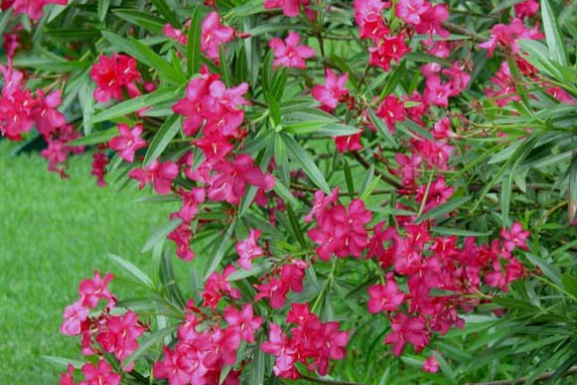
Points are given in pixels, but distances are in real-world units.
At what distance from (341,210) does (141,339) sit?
0.51 meters

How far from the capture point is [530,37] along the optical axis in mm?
2556

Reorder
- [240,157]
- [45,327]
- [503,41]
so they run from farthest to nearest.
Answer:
[45,327]
[503,41]
[240,157]

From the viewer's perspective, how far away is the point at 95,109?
2.58m

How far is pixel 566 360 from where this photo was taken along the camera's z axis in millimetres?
2459

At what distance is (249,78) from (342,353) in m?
0.61

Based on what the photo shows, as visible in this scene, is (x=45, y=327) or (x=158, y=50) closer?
(x=158, y=50)

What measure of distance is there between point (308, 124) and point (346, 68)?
0.43 meters

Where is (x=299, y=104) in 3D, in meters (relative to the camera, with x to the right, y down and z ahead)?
(0.02, -0.17, 2.12)

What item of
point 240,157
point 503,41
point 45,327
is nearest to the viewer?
point 240,157

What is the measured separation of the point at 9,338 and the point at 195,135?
299 cm

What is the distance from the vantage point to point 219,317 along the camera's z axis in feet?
7.34

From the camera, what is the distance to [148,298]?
241cm

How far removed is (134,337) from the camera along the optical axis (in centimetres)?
223

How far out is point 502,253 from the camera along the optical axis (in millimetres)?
2469

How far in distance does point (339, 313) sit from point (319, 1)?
1760 mm

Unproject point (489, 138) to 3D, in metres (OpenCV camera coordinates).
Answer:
(0.40, -0.11, 2.19)

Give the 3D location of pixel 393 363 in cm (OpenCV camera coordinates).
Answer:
(41, 67, 437)

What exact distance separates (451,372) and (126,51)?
148 centimetres

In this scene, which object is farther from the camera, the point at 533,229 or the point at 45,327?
the point at 45,327

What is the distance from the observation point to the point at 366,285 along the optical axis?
2.46 m

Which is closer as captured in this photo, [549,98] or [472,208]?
[549,98]

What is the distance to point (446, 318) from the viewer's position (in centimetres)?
248
